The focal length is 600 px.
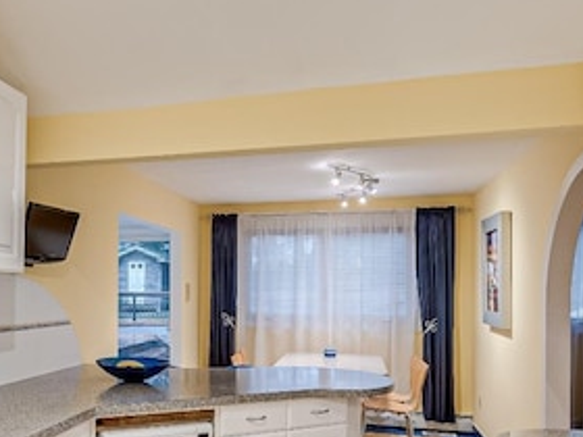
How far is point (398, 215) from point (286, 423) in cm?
405

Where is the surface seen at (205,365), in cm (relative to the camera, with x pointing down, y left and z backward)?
(163, 97, -651)

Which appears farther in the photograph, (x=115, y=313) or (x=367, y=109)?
(x=115, y=313)

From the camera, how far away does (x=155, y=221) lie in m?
5.28

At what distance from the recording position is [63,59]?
2543 mm

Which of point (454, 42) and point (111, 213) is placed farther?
point (111, 213)

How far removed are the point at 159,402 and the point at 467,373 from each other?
4.56m

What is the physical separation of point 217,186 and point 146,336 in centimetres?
195

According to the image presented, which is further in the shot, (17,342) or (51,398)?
(17,342)

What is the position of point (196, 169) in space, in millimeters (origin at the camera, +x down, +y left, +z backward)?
(-379, 774, -4787)

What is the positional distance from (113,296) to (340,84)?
222 centimetres

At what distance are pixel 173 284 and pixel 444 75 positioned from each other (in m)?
3.95

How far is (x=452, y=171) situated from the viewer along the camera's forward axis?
526cm

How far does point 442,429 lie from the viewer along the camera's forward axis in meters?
5.99

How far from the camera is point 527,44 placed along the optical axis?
2.55 metres

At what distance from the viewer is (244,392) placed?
267cm

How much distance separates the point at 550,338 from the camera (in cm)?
393

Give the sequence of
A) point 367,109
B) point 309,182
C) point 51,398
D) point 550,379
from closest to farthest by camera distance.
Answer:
point 51,398 < point 367,109 < point 550,379 < point 309,182

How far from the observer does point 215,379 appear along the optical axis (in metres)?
2.98

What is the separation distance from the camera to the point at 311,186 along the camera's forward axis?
571 cm

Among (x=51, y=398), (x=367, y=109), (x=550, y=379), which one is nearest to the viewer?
(x=51, y=398)

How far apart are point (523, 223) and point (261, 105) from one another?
2527mm

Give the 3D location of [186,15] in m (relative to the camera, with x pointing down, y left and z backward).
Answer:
(-0.79, 0.43, -2.42)
